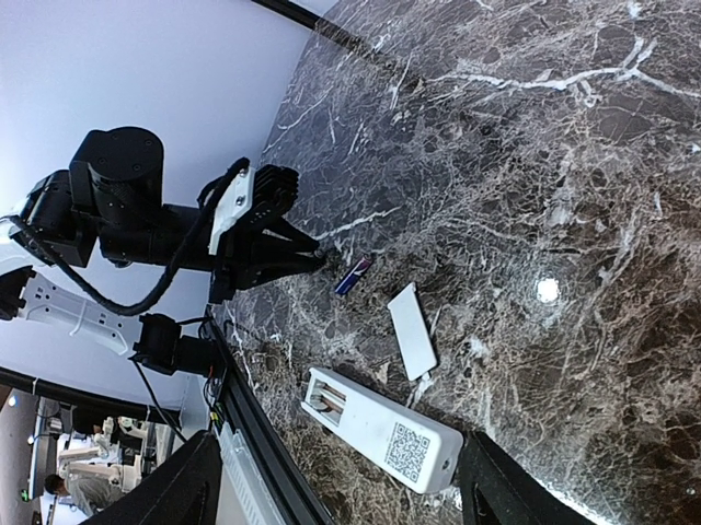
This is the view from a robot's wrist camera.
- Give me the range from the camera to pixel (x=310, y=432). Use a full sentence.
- Measured from the camera, pixel (x=310, y=432) is 302 millimetres away.
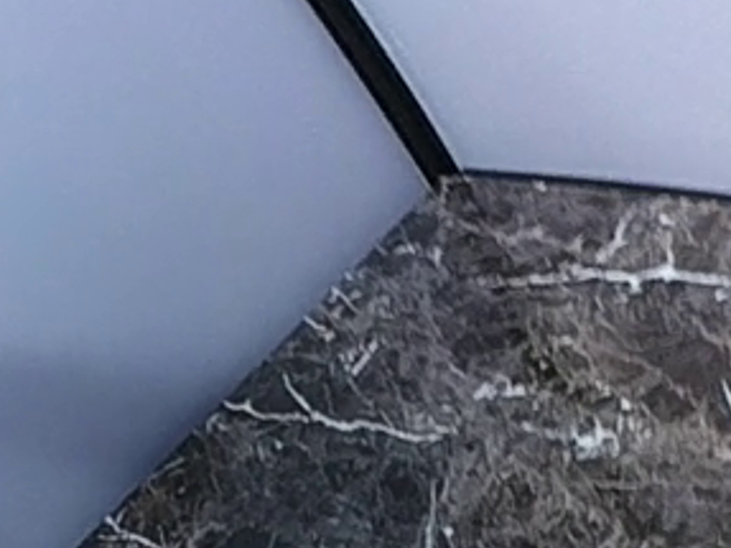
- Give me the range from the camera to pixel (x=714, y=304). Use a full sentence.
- Measured from the camera, pixel (x=714, y=304) is 593 millimetres away.
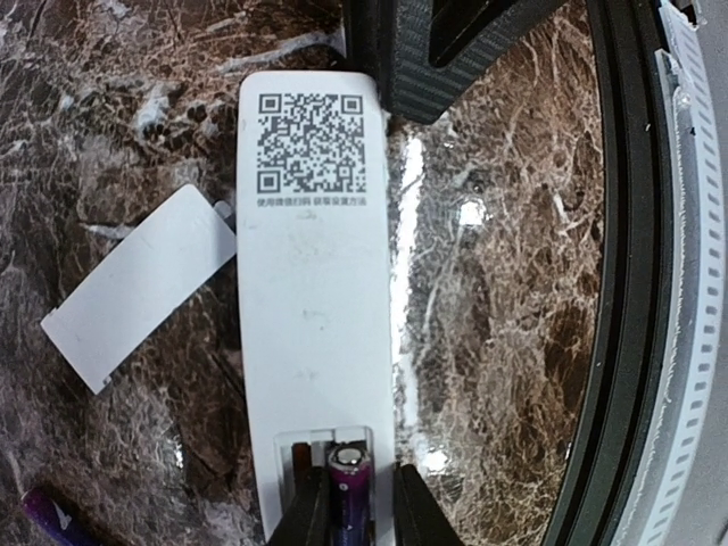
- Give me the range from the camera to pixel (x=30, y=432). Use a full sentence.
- Measured from the camera, pixel (x=30, y=432) is 86 millimetres away.
